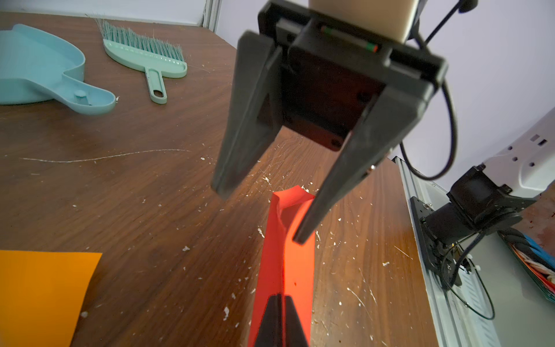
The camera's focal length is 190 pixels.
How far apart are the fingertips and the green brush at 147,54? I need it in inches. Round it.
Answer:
16 inches.
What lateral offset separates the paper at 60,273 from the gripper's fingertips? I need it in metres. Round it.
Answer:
Left by 0.15 metres.
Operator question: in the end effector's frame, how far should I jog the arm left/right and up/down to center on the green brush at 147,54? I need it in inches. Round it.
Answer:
Left by 9 inches and up by 5 inches.
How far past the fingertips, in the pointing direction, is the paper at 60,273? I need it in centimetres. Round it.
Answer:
3 centimetres.
